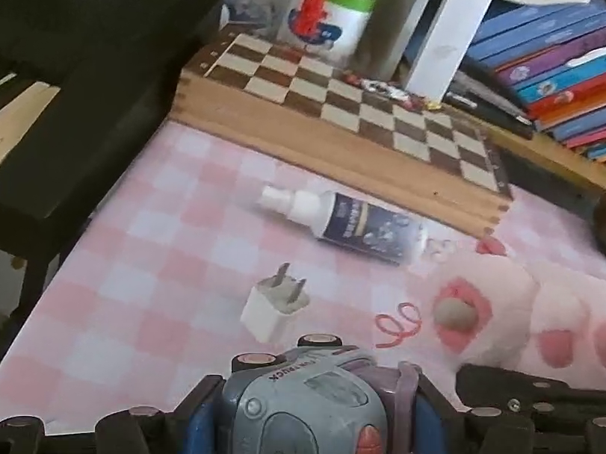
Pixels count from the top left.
Operator: How long is the white bottle at (355, 225), as best you can tell (inches)? Use a full sentence.
Robot: The longest visible dimension of the white bottle at (355, 225) is 4.5 in.
Operator: Before I do anything, I need to know how wide the white bottle at (355, 225) is. Report lengths in inches. Use a full sentence.
Robot: Side to side, the width of the white bottle at (355, 225) is about 1.3 in.
Operator: What is the depth value of the wooden chessboard (inches)? Use a full sentence.
Robot: The estimated depth of the wooden chessboard from the camera is 16.2 in.
Operator: camera to the pink plush pig distance pls
Report lengths in inches. Use a full sentence.
Robot: From the viewpoint of this photo, the pink plush pig is 7.9 in away.
Operator: How far away does the white bottle at (355, 225) sit from the point where this was shot (inches)? Use a full sentence.
Robot: As far as I can tell, the white bottle at (355, 225) is 14.4 in from the camera.
